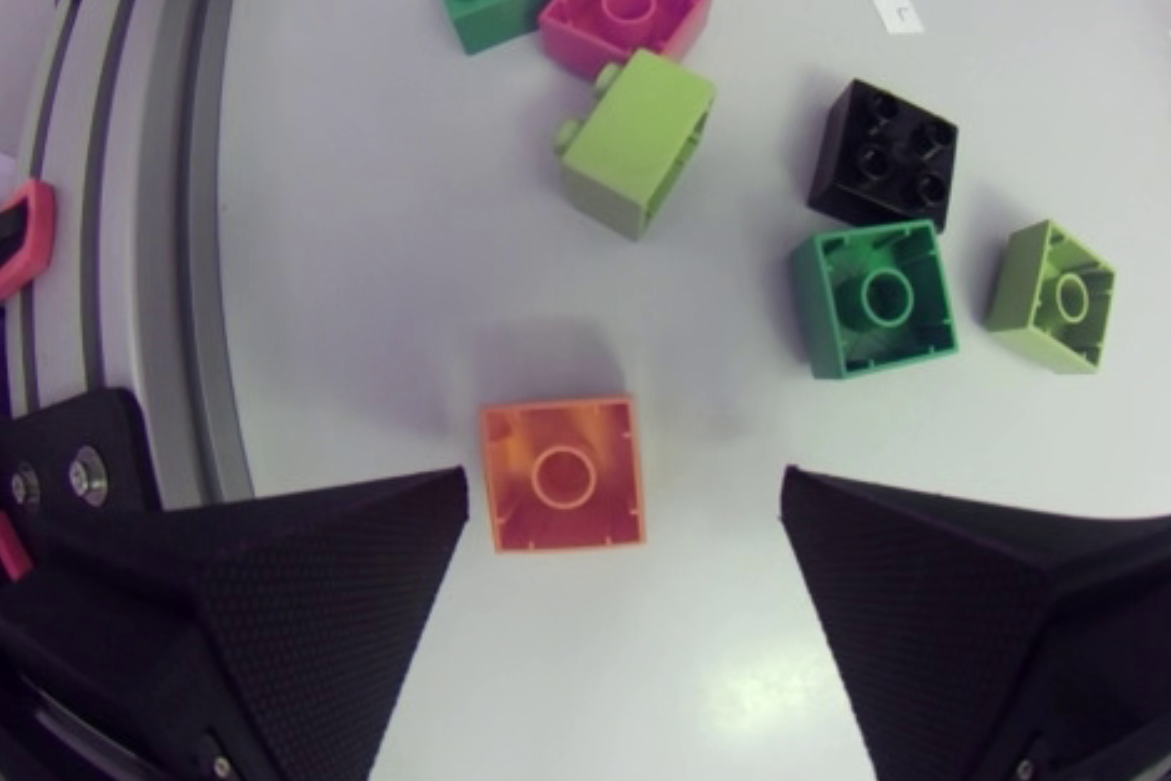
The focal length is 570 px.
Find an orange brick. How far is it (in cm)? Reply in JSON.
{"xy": [563, 475], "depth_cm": 11.6}
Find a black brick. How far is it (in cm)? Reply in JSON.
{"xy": [885, 153], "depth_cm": 11.8}
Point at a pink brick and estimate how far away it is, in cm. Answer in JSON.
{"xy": [622, 6], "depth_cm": 12.4}
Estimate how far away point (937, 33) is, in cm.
14.5
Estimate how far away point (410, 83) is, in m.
0.140
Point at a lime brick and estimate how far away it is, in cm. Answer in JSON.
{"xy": [635, 140], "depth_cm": 10.8}
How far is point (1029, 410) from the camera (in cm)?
13.7
